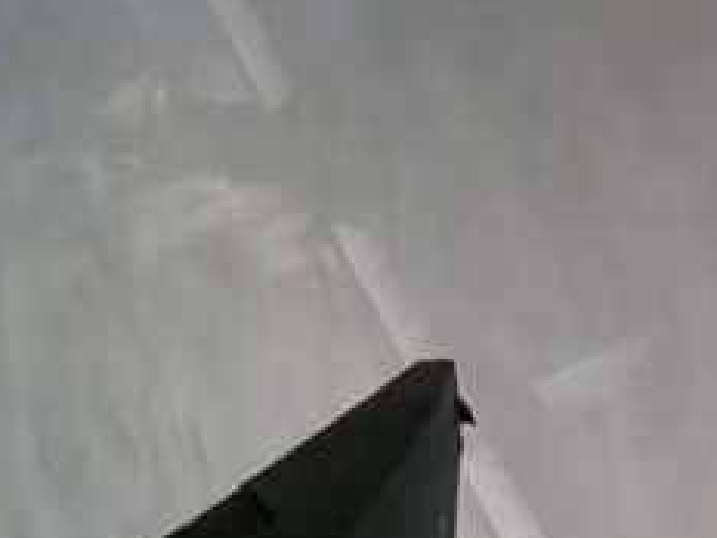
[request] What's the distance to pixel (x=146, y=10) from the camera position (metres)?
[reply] 0.270 meters
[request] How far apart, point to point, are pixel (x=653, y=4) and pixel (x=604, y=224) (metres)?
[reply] 0.081 meters
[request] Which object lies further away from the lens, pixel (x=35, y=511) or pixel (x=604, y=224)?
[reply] Pixel (x=604, y=224)
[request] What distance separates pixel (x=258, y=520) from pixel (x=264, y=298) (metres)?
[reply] 0.159 meters
